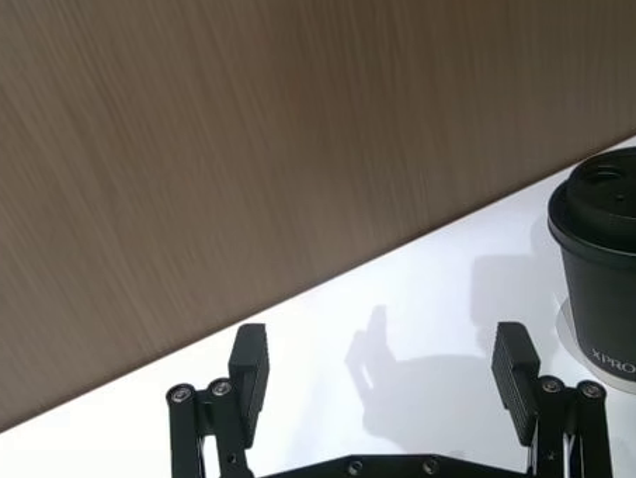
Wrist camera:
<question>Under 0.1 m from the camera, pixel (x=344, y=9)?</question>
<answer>No</answer>
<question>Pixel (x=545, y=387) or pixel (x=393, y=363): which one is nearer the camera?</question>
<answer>Pixel (x=545, y=387)</answer>
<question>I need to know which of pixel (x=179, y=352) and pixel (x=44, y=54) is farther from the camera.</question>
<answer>Pixel (x=179, y=352)</answer>
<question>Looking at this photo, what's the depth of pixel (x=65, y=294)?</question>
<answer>Approx. 0.353 m</answer>
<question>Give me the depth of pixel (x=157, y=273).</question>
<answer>Approx. 0.370 m</answer>
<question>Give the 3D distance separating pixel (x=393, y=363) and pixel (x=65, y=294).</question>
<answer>Approx. 0.206 m</answer>
